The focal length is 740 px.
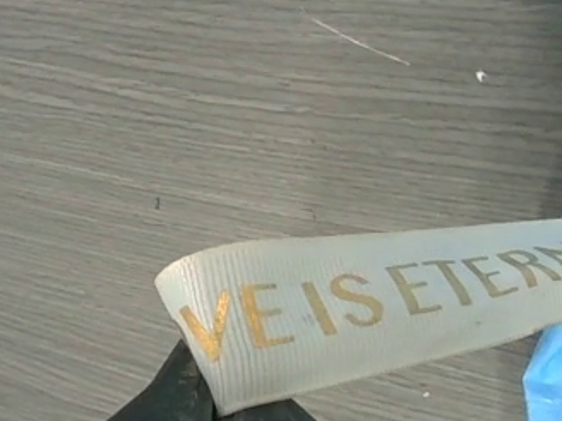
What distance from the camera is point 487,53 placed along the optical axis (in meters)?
0.24

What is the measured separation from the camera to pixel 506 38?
0.785 feet

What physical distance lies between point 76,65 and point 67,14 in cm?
2.0

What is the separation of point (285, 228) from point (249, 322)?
0.506 feet

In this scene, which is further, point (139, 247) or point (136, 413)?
point (139, 247)

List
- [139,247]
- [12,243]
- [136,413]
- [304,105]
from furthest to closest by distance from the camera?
[12,243] > [139,247] > [304,105] > [136,413]

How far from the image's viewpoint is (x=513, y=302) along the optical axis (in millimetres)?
129

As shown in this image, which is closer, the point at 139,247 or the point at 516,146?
the point at 516,146

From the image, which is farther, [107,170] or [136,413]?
[107,170]

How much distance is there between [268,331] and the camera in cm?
11.2

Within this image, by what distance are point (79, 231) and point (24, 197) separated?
0.099ft

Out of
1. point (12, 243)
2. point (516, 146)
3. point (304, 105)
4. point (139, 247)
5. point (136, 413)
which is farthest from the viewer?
point (12, 243)

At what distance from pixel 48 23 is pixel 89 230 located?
0.08 meters

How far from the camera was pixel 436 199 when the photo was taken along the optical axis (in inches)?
9.81

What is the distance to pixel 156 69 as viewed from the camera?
0.28 meters

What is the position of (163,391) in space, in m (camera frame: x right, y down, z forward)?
(-0.017, 0.026, 0.105)

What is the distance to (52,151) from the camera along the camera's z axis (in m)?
0.30

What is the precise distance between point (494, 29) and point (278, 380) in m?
0.17

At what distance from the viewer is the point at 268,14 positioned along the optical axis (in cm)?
26.4

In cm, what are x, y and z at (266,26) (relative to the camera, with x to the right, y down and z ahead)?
(-0.6, -6.4, 26.5)

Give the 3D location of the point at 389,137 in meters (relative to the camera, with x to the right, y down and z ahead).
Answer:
(0.036, -0.024, 0.253)

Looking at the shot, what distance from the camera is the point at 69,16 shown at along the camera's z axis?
0.29 meters

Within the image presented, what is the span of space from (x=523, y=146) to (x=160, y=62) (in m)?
0.13
